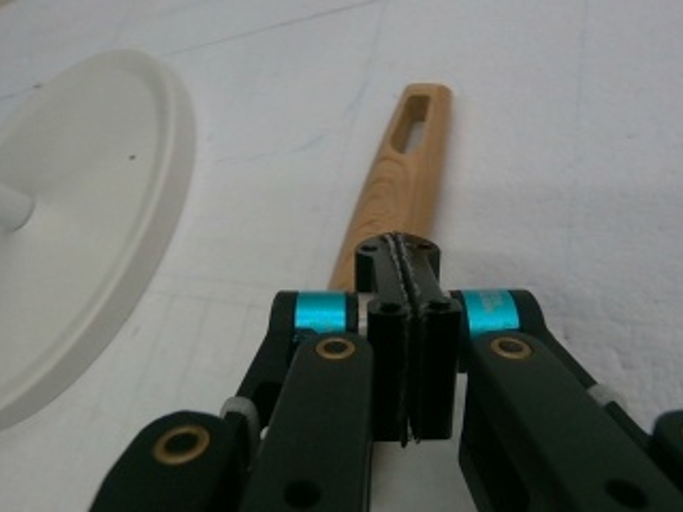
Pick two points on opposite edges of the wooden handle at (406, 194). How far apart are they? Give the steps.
Real span ≈ 2.1 cm
Edge pixels: (367, 180), (434, 204)
Span in pixels = sqrt((434 - 367)^2 + (204 - 180)^2) = 71 px
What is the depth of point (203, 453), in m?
0.05
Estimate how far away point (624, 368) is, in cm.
10.1
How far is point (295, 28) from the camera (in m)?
0.21
